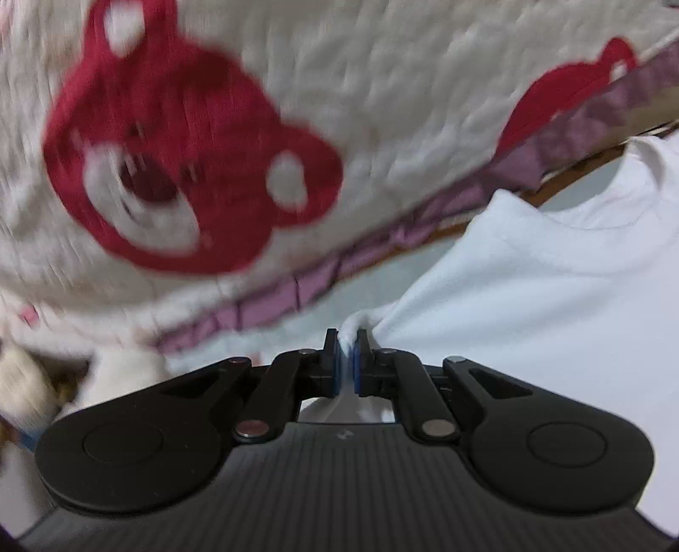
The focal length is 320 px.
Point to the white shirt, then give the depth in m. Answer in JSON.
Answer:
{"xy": [552, 306], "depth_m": 0.139}

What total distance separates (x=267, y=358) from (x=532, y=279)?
17.3 centimetres

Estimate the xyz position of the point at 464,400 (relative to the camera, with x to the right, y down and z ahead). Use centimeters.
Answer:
(3.2, 3.7, 7.4)

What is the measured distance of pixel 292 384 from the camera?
0.269ft

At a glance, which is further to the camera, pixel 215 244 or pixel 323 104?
pixel 215 244

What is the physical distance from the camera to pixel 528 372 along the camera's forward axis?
0.13 metres

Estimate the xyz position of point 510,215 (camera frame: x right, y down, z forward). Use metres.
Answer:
(0.099, -0.028, 0.168)

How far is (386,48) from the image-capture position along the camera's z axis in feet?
0.53

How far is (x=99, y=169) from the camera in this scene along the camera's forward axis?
17.8cm

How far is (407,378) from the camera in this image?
8.5 cm

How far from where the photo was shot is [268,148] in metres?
0.20

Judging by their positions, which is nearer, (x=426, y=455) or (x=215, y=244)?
(x=426, y=455)

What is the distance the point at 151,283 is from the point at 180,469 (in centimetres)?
27.9

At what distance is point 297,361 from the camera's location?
98mm

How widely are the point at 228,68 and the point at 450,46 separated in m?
0.14

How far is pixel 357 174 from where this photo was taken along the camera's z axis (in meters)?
0.22

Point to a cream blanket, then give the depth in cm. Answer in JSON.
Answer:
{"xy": [382, 85], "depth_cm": 18.0}

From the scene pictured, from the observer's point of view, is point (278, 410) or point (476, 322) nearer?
point (278, 410)

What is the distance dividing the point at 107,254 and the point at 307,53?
0.818 feet
